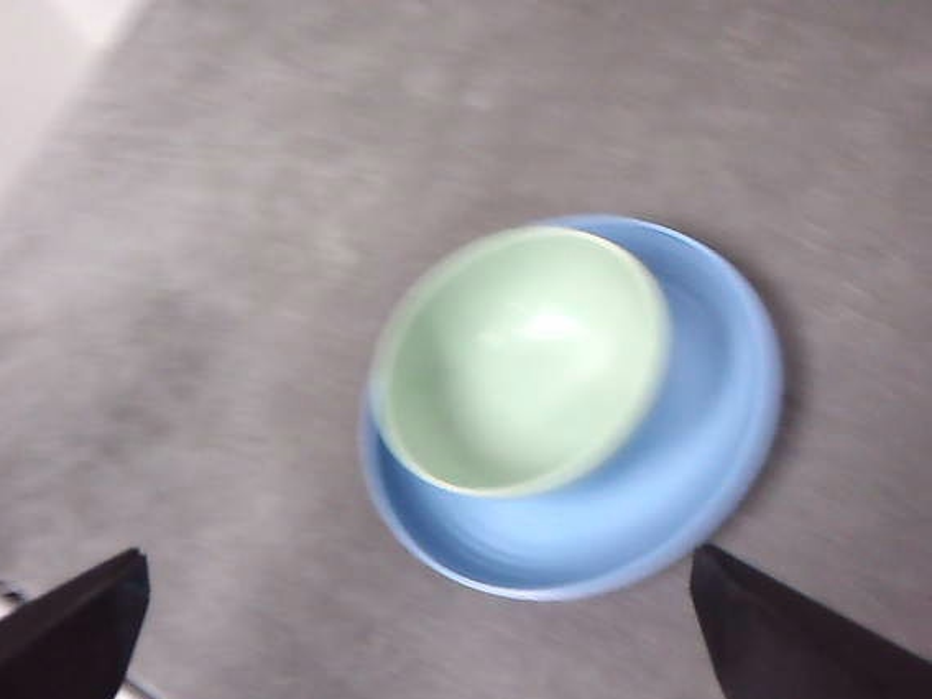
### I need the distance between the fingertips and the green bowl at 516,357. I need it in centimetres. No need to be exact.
28 centimeters

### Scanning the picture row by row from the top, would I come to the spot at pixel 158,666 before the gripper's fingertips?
no

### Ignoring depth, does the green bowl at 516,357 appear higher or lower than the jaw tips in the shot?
higher

